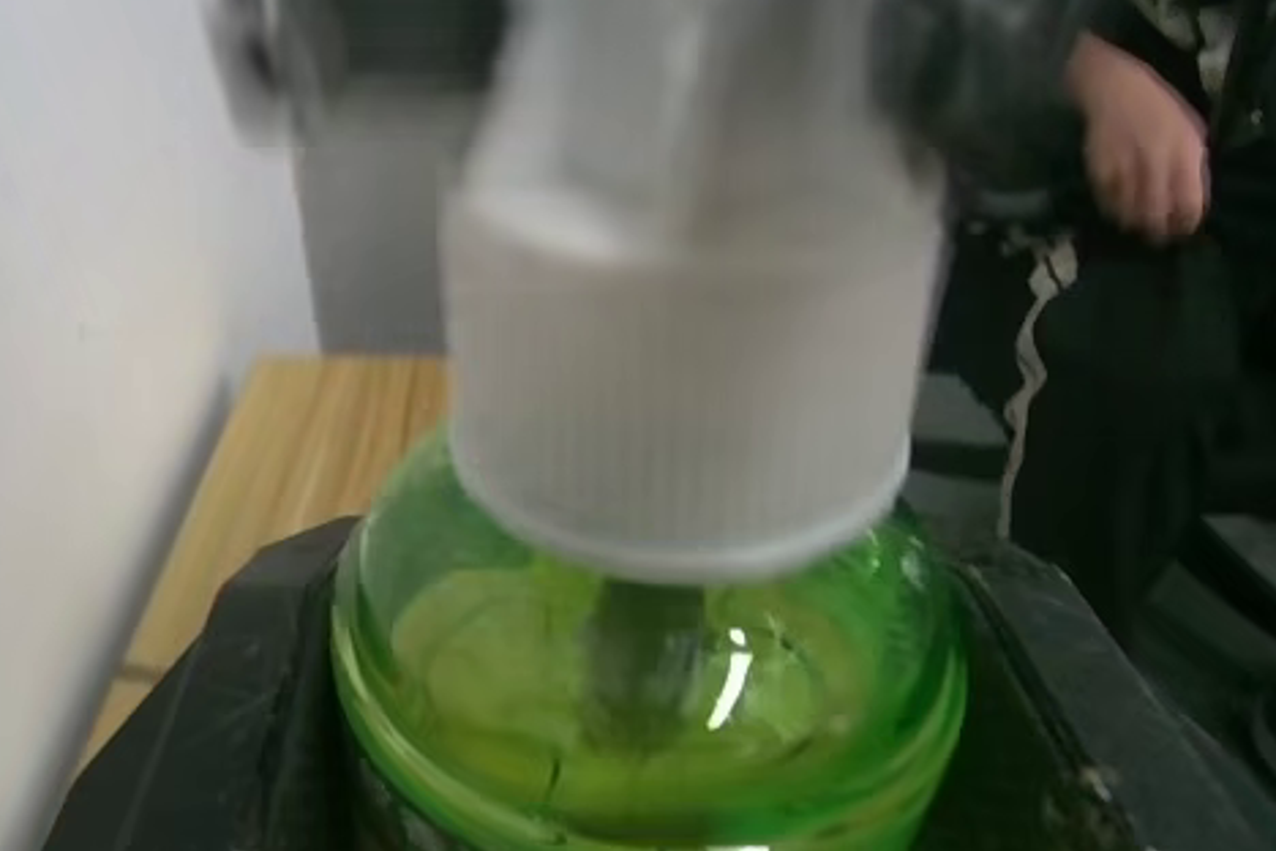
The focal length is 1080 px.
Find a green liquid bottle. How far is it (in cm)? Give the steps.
Pixel: (647, 795)
Opposite edges: (347, 719), (920, 817)
Size in pixels = sqrt((920 - 347)^2 + (817 - 719)^2) = 581 px
True size: about 3.6 cm
Distance = focal length * true size / size in pixels = 1080 * 3.6 / 581 = 6.7 cm
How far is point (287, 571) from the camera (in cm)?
7.6
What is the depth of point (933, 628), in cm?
6.9
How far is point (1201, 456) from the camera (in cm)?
90.4
